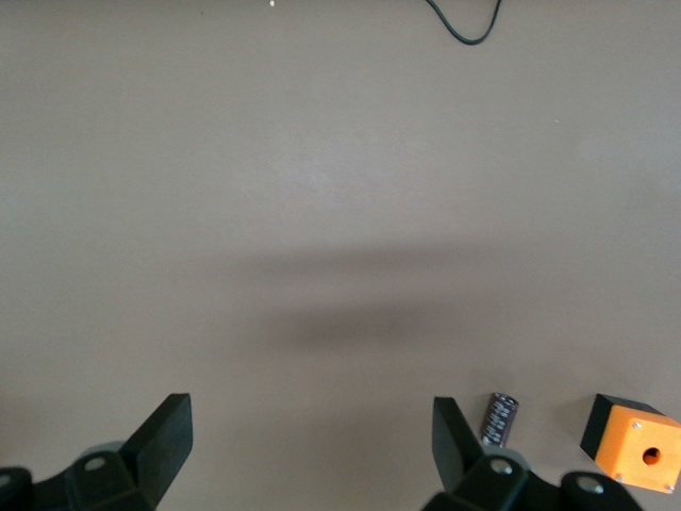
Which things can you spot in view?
I can see two black gripper fingers, a small dark cylinder with pale printing, an orange and black block with a round hole, and a dark cable.
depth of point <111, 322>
0.505 m.
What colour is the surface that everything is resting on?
It is a greyish beige.
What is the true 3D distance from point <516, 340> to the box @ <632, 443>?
0.163 m.
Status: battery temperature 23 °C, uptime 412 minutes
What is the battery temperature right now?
The battery temperature is 23 °C.
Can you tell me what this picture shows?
A robot gripper's two black fingers reach in from the bottom of the view over a plain, greyish-beige surface with a few small objects near the lower right and a dark cable at the top.
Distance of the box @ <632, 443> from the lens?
0.461 m.
